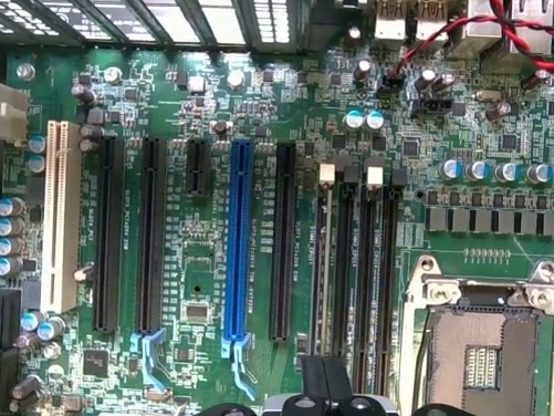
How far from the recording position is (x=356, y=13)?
19.3 centimetres

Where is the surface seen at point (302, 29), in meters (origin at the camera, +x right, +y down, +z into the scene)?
(0.010, -0.073, 0.178)

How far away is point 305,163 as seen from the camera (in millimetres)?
204

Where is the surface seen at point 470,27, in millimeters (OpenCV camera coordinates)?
(78, -73, 172)

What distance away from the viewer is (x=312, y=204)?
204 millimetres

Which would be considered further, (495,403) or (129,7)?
(495,403)

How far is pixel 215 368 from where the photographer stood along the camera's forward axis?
8.15 inches

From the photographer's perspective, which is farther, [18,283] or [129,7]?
[18,283]

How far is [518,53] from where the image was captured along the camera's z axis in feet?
0.56

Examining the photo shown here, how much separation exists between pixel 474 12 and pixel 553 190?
91 mm

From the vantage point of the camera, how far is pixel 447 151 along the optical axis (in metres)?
0.20

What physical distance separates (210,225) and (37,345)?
10.2cm

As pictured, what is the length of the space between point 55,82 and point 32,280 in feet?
0.31

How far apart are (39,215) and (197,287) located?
0.271 ft

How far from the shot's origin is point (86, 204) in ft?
0.68

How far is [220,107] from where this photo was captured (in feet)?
0.68

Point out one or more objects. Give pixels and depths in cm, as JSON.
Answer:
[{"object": "open processor socket", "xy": [484, 351], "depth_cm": 20.0}]
